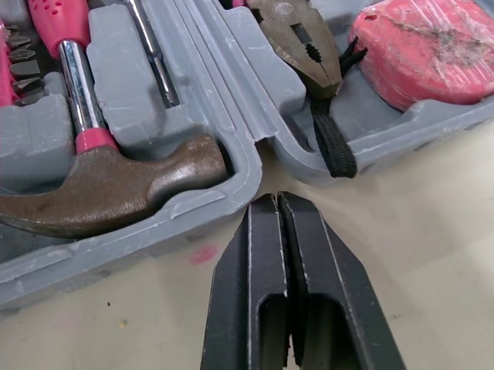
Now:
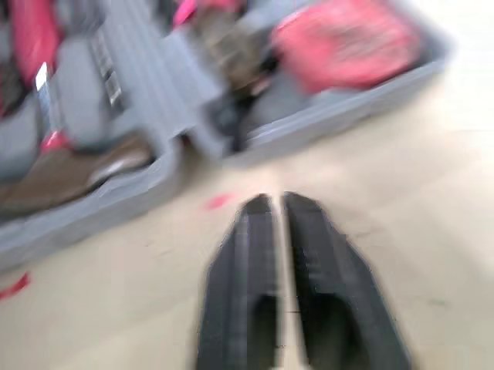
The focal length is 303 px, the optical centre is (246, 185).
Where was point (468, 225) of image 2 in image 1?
out of view
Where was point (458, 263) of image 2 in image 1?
out of view
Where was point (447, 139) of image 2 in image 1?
out of view
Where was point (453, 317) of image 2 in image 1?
out of view
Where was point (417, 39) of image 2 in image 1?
out of view
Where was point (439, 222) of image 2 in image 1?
out of view
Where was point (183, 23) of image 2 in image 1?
out of view
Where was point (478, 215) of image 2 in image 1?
out of view
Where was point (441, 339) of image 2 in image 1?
out of view
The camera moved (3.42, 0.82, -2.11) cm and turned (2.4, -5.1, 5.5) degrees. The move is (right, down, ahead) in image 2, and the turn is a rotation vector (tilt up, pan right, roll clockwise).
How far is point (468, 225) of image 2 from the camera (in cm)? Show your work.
Same point in image 1: out of view, so can't triangulate
Estimated depth ≈ 10.9 cm
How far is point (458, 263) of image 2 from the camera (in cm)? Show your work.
Same point in image 1: out of view, so can't triangulate
Estimated depth ≈ 10.4 cm
